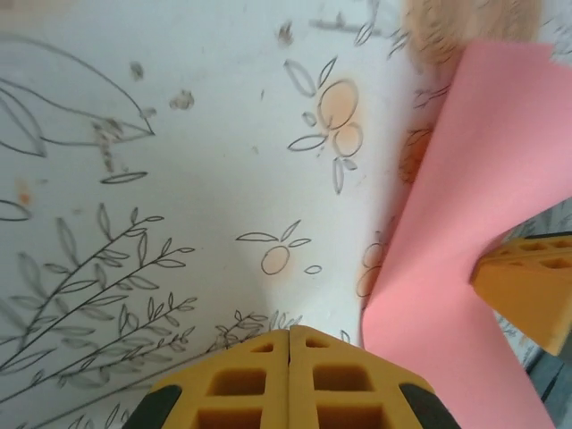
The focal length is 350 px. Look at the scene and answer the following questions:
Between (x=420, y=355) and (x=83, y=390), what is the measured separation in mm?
128

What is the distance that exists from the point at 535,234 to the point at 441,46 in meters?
0.15

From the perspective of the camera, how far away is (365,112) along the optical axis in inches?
3.66

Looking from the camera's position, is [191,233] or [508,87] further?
[508,87]

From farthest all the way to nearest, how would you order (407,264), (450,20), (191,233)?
(407,264), (450,20), (191,233)

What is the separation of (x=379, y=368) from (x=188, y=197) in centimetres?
5.1

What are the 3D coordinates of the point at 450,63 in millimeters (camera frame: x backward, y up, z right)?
(-107, 46, 51)

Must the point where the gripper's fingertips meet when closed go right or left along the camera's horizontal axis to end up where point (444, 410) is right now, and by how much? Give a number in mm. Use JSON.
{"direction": "right", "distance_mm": 24}

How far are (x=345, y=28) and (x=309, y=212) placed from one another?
0.04m

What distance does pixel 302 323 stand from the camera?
106 millimetres

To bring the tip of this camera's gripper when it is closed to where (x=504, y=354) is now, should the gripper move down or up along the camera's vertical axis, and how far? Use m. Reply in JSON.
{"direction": "down", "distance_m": 0.034}

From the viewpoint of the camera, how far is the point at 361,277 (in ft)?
0.38

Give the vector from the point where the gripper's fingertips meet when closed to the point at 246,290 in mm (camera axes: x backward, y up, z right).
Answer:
(4, 16, -11)

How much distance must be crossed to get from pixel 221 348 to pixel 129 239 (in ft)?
0.13

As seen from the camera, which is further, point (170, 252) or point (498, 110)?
point (498, 110)

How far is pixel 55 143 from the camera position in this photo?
0.06m

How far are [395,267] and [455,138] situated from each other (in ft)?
0.15

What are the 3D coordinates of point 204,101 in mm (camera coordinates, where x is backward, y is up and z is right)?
(-68, 22, -15)

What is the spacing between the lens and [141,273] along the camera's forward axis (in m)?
0.07

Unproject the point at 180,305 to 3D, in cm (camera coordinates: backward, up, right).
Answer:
(-8.0, -2.1, -2.3)

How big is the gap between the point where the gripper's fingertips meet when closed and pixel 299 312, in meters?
0.01

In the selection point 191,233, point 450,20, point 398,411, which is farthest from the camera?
point 450,20

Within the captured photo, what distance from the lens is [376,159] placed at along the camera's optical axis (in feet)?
0.33

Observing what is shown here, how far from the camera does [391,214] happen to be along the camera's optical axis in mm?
114

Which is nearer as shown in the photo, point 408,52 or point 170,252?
point 170,252

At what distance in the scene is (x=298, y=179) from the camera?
87mm

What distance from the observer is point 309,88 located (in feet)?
0.27
